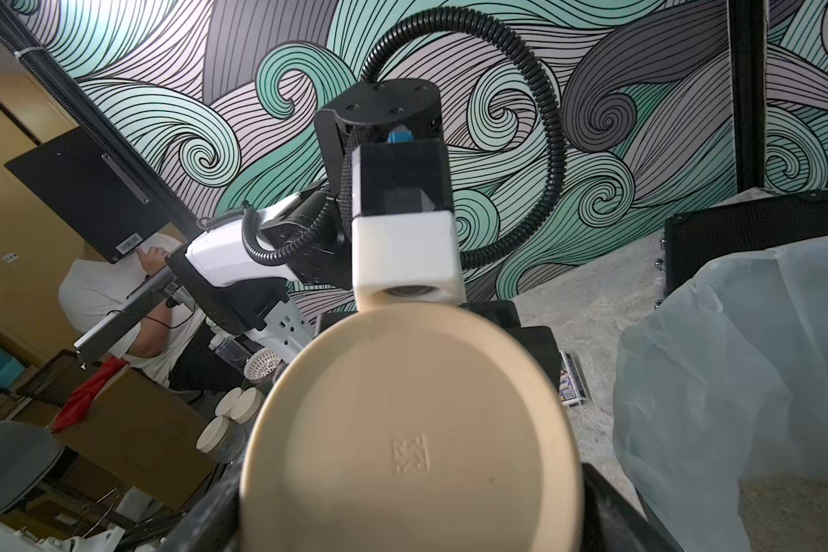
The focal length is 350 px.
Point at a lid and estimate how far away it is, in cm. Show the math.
Location: (410, 481)
Opposite edges: (248, 451), (576, 451)
Size in the image = 576 - 248 = 328 px
True size ≈ 7.4 cm
Distance from the camera = focal length · true size / size in the image = 350 · 7.4 / 328 = 7.9 cm
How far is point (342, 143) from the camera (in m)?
0.19
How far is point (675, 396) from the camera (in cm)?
23.3
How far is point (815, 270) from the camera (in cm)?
23.4
